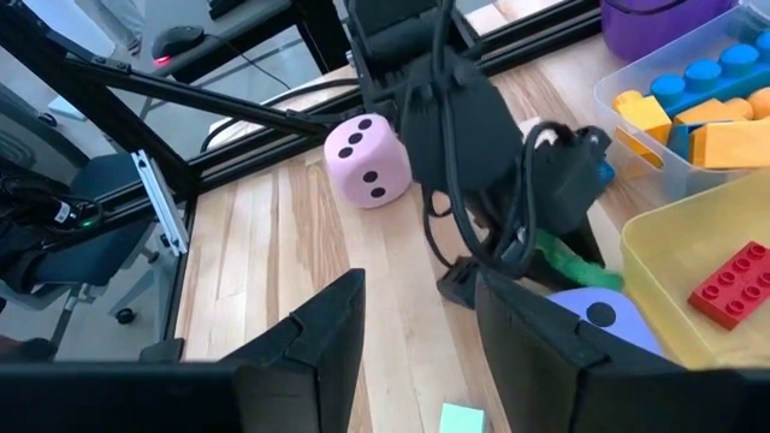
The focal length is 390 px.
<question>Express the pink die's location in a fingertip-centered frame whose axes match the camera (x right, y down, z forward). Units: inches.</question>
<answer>(-1.3, -3.5, 12.0)</answer>
